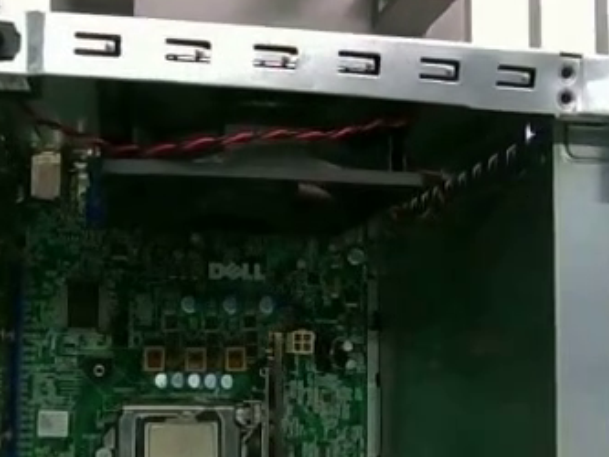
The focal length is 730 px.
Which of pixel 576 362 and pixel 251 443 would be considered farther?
pixel 251 443

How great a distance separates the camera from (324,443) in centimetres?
33.2

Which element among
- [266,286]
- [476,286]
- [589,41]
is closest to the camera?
[476,286]

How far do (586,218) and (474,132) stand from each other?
1.68 inches

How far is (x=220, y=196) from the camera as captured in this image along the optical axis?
0.731 ft

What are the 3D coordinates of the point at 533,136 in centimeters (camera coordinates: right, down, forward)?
(6.9, -2.7, 23.1)

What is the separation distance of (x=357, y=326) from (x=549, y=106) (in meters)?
0.165

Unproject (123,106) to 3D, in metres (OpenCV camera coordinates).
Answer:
(-0.048, -0.032, 0.193)

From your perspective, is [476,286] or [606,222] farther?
[476,286]

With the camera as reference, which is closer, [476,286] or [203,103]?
[203,103]

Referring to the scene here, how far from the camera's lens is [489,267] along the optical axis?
0.253m

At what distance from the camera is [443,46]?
0.200 meters

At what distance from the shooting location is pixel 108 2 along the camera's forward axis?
337mm

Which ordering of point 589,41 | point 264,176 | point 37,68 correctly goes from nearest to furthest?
point 37,68
point 264,176
point 589,41

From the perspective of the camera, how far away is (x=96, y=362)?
313mm

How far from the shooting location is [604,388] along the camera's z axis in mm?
212

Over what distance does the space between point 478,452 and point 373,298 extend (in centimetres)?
11.6

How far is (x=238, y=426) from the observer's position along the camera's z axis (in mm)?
320

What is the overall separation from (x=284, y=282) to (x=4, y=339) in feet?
0.420

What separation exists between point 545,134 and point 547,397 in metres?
0.077

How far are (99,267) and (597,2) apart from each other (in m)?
0.302

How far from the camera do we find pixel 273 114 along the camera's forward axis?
19.5 cm

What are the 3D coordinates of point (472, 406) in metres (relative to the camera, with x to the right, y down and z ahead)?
(0.059, 0.063, 0.257)
